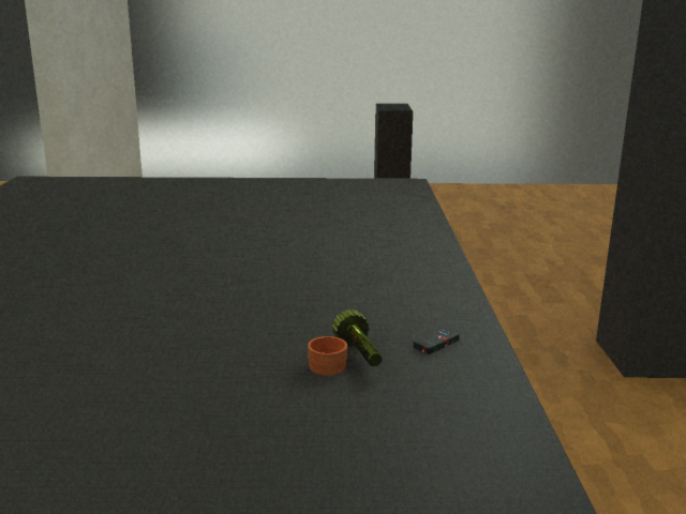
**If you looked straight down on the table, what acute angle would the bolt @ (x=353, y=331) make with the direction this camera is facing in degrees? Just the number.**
18

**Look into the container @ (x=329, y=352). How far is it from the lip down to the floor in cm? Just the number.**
2

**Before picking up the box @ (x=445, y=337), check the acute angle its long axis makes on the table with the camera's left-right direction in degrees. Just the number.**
43

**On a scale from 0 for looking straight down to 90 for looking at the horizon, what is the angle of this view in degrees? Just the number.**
70

